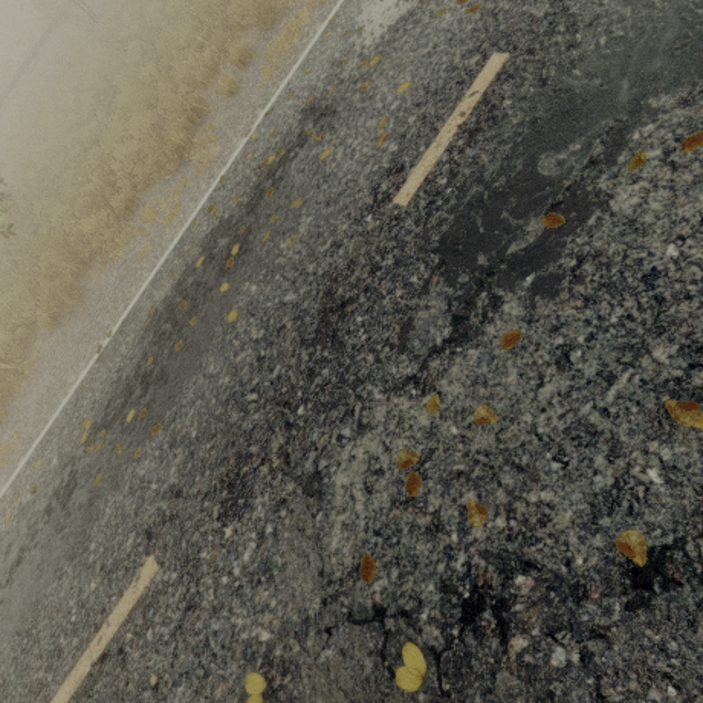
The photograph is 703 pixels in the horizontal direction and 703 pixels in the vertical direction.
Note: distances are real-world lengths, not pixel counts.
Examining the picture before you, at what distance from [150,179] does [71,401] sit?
4.27 m

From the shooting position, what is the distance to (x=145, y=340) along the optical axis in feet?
19.1

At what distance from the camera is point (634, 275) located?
8.53 ft

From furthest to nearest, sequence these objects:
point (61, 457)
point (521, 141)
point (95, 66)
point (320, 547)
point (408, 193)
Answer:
point (95, 66) > point (61, 457) > point (408, 193) > point (521, 141) > point (320, 547)

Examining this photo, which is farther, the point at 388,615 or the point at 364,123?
the point at 364,123

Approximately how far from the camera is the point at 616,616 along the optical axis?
210 cm

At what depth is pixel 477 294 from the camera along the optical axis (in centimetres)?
315

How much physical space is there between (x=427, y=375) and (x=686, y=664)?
1831 mm

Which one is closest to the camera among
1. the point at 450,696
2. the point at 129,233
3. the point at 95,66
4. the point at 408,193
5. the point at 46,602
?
the point at 450,696

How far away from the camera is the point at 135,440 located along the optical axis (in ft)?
16.3

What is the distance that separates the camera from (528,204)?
10.5 ft

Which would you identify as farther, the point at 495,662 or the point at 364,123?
the point at 364,123

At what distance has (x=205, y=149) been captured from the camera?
7.80 metres

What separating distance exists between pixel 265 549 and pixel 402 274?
216 cm

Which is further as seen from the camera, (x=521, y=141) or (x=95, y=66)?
(x=95, y=66)

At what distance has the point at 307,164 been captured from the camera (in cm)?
514

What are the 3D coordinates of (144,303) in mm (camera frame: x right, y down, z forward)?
(-2666, -626, 6370)

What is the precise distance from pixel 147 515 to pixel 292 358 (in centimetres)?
191

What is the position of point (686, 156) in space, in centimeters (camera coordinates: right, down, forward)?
(188, -109, 268)

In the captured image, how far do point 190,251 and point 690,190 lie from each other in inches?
206

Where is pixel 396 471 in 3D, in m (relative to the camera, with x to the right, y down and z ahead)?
(0.28, 0.73, 2.99)

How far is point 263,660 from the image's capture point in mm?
3030
